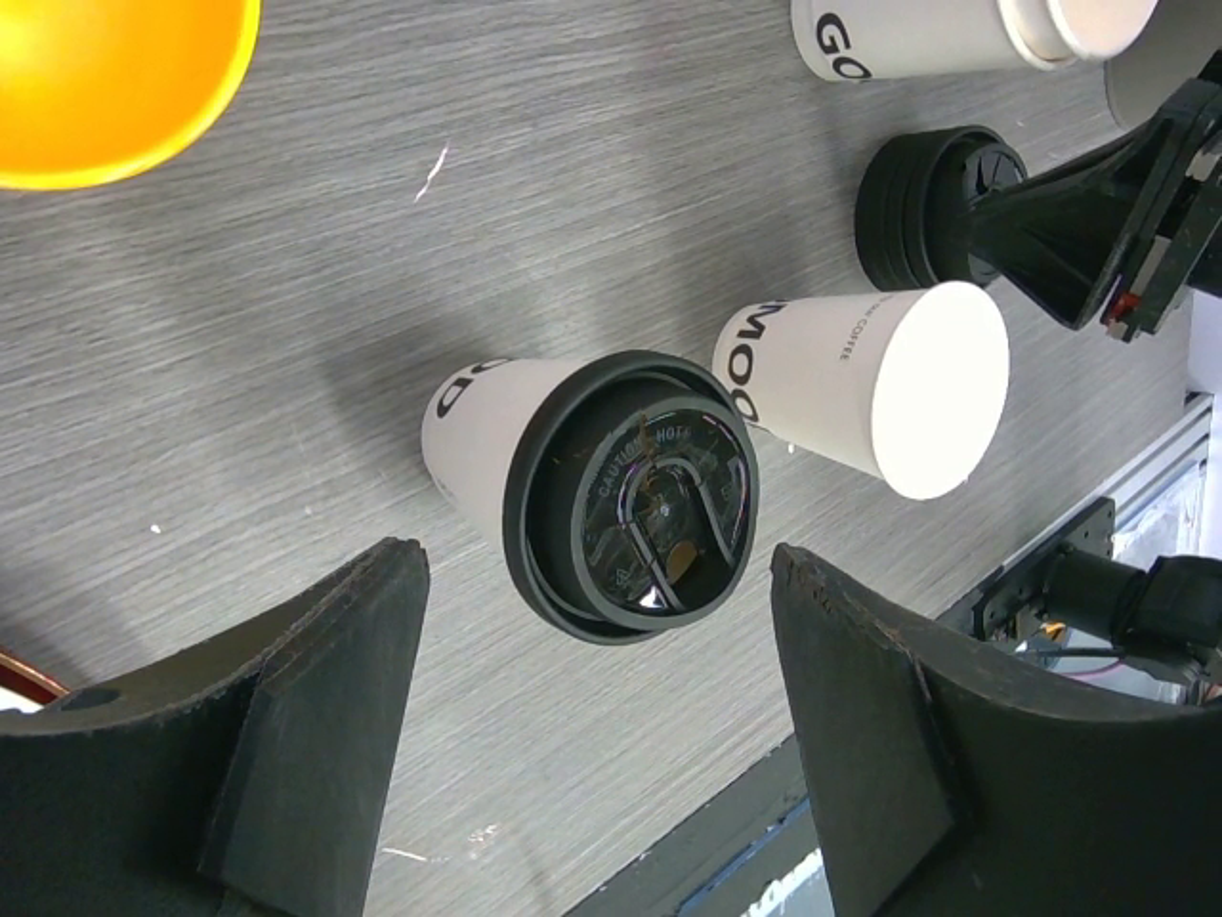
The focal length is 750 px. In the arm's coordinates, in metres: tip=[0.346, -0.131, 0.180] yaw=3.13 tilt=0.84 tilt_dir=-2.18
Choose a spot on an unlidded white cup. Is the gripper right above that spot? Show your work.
Unlidded white cup: at (888, 383)
Going straight down, the gripper lands at: (364, 430)
Gap right in the picture ≈ 0.164 m
Gap up in the picture ≈ 0.020 m
Picture right, in the arm's axes = (cos(yaw), sin(yaw)) = (cos(3.13), sin(3.13)) = (-1.000, 0.012)
Picture up, in the arm's axes = (-sin(yaw), cos(yaw)) = (-0.012, -1.000)
Move = gap right · picture right + gap up · picture up = 0.164 · (-1.000, 0.012) + 0.020 · (-0.012, -1.000) = (-0.164, -0.018) m
New position = tip + move = (0.346, -0.131) + (-0.164, -0.018) = (0.182, -0.149) m
Distance to move = √((-0.164)² + (-0.018)²) = 0.165 m
Lined up (within 0.02 m)? 0.165 ≥ 0.02, so no
